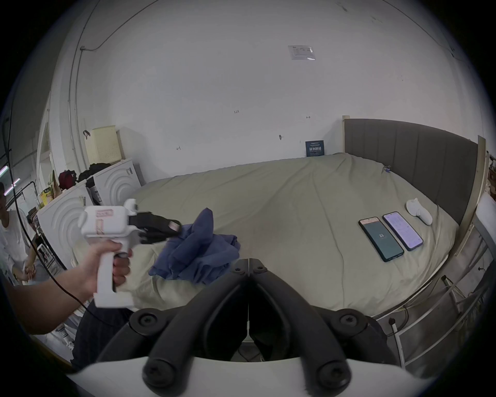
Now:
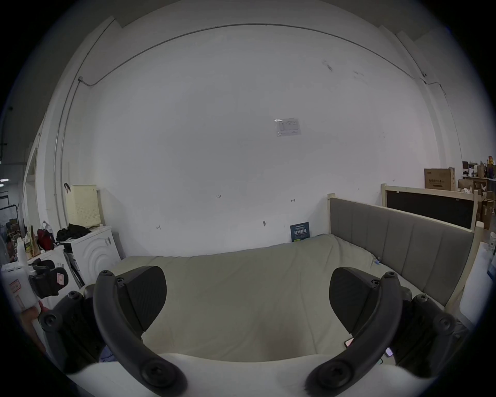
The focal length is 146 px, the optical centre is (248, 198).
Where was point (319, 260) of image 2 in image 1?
[331, 165]
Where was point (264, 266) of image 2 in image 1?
[279, 167]
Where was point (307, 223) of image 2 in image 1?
[322, 141]
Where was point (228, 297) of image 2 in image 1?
[243, 185]
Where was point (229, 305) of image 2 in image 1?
[243, 190]
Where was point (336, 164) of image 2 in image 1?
[351, 91]
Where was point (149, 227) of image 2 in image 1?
[169, 149]
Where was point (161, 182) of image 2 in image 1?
[180, 105]
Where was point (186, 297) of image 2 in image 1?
[203, 190]
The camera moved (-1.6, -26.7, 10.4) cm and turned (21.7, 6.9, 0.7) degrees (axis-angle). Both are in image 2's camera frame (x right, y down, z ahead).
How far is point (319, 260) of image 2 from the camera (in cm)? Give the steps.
Match in image 1: (331, 165)
Lens distortion: too large to triangulate
Estimated depth ≈ 77.4 cm
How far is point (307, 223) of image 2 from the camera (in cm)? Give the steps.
Match in image 1: (322, 141)
Lens distortion: too large to triangulate
Estimated depth ≈ 123.3 cm
